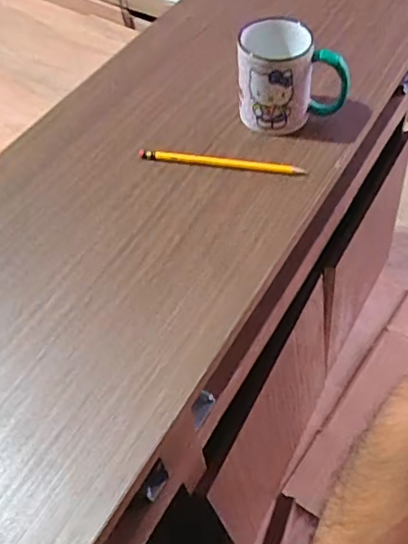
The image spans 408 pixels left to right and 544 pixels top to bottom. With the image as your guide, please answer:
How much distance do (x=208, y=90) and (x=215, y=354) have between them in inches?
14.44

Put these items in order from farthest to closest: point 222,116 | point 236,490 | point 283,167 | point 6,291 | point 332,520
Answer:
point 236,490
point 222,116
point 283,167
point 6,291
point 332,520

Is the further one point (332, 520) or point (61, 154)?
point (61, 154)

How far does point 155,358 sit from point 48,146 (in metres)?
0.29

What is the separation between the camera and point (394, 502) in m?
0.37

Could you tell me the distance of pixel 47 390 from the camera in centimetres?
46.8

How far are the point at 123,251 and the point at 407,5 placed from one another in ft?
1.88

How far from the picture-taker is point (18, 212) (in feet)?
1.92

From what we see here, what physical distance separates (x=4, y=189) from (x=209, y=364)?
0.981 feet

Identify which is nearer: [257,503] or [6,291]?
[6,291]

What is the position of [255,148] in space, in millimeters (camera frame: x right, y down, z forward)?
(60, -138, 620)

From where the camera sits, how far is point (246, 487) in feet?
3.25

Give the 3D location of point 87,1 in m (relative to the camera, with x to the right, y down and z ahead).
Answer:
(-0.397, -0.938, 2.009)

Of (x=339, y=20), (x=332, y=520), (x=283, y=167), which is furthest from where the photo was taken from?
(x=339, y=20)

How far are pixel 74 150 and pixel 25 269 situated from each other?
15.6cm

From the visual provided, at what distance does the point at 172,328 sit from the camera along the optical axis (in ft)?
1.62

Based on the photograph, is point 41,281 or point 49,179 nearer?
point 41,281

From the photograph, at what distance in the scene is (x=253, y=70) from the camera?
58.0 centimetres

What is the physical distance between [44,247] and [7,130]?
1.49 meters

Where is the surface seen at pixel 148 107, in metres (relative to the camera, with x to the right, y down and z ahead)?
(-0.064, -0.195, 0.675)

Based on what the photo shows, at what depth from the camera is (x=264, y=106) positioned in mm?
605

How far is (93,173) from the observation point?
1.997ft

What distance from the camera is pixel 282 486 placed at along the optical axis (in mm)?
1036
